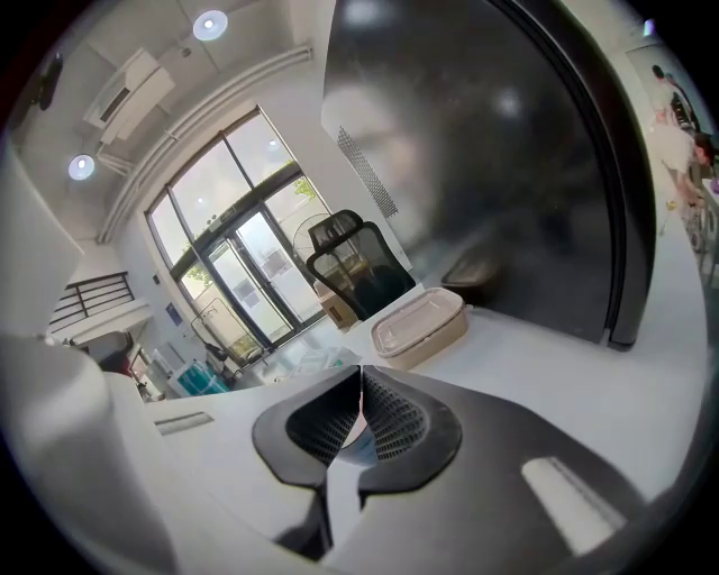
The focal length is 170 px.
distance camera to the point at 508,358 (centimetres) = 18.4
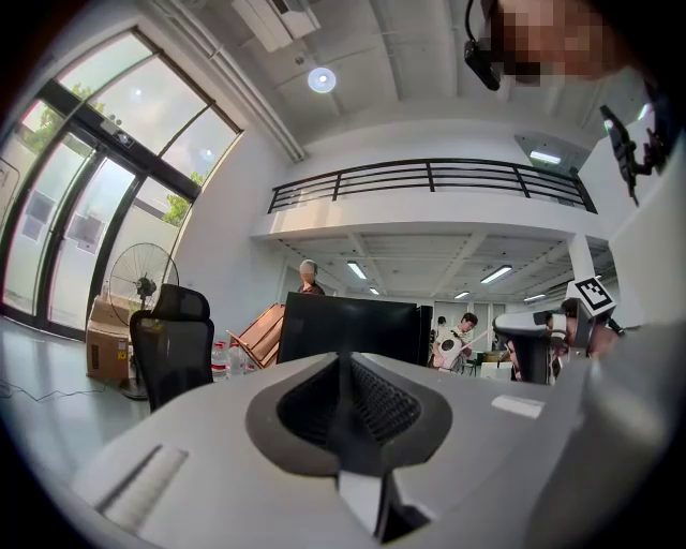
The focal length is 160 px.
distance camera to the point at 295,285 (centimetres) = 417.8
